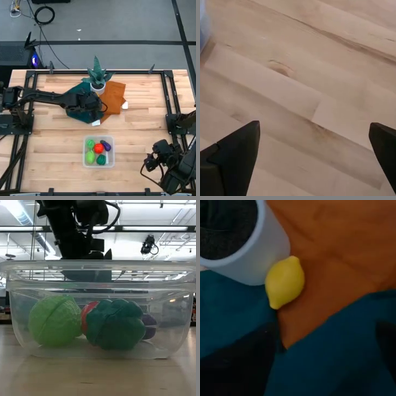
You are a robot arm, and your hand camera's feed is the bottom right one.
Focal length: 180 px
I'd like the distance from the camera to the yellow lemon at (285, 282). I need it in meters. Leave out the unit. 0.193
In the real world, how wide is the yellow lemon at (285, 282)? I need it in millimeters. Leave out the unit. 47
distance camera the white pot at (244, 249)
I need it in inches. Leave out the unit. 6.5
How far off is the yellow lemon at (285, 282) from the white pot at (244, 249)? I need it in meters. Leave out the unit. 0.052
